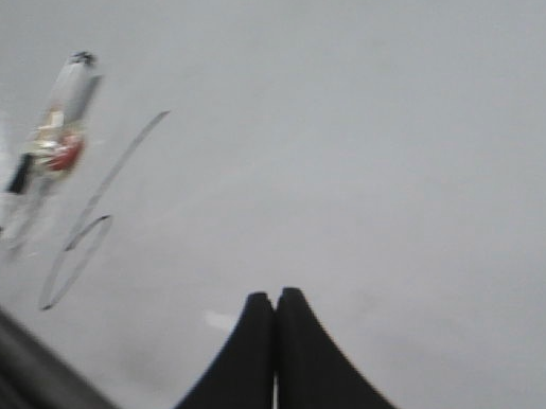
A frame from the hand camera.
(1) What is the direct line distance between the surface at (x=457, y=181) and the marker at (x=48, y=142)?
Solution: ~27.8 centimeters
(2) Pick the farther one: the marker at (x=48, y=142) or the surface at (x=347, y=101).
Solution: The marker at (x=48, y=142)
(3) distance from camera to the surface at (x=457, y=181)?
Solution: ~22.0 centimeters
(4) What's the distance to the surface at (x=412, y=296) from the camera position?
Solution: ~21.2 centimeters
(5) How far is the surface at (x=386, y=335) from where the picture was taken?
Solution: ~21.2 centimeters
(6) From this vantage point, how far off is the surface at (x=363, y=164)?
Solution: ~24.9 centimeters
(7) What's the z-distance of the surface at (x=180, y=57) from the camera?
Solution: ~36.1 centimeters
